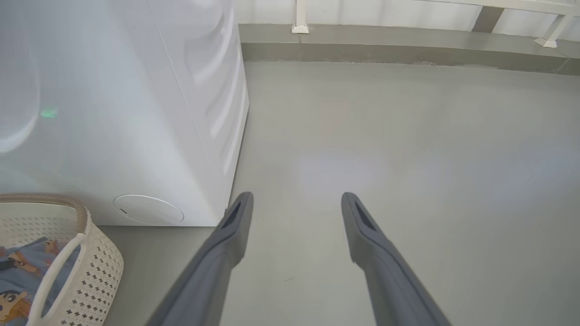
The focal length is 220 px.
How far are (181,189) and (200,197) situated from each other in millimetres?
29

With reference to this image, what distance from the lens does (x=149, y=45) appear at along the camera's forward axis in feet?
0.60

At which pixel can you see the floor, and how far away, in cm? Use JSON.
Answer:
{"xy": [408, 136], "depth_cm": 59.7}

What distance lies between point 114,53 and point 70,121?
0.351ft

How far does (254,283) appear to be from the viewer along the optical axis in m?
0.36

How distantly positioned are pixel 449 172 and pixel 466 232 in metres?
0.15

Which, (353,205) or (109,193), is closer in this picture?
(353,205)

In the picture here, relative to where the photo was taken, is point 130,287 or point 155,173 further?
point 130,287

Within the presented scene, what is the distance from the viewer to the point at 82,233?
0.885 feet

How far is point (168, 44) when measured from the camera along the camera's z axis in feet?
0.70

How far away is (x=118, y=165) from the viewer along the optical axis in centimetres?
27.1

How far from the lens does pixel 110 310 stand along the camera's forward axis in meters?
0.33

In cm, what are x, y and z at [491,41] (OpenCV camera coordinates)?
(88.0, -52.7, 91.6)

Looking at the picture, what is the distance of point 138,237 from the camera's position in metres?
0.41

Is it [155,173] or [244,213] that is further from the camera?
[155,173]

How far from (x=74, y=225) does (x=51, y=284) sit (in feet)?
0.50

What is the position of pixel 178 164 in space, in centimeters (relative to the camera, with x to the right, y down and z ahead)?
(-13.2, 0.1, 26.9)

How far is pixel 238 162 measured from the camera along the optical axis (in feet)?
1.75
